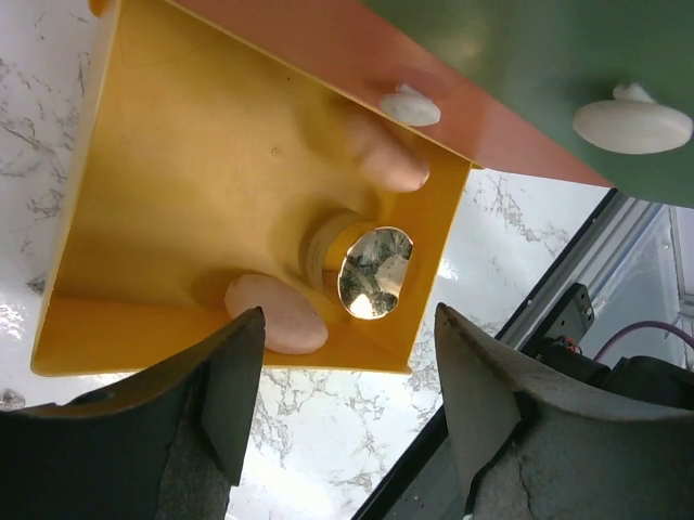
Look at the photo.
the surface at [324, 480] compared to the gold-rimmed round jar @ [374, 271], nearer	the gold-rimmed round jar @ [374, 271]
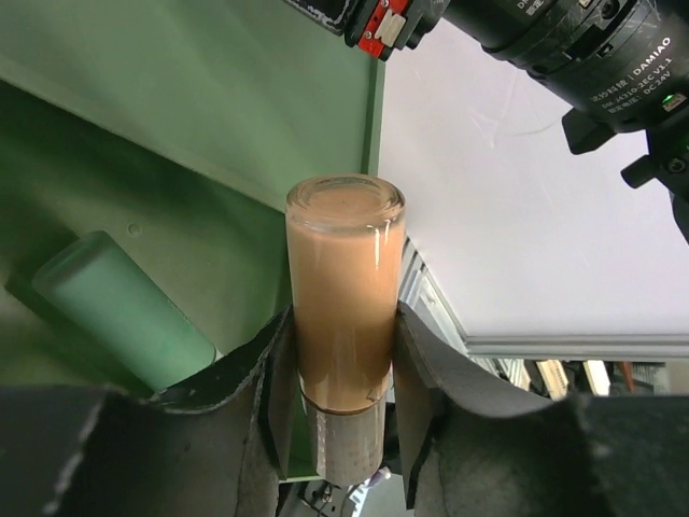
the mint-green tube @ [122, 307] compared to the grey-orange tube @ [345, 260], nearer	the grey-orange tube
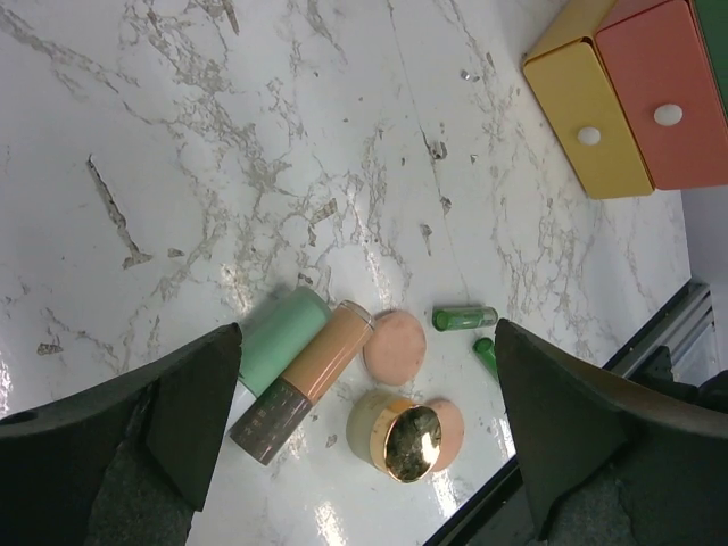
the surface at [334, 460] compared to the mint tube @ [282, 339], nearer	the mint tube @ [282, 339]
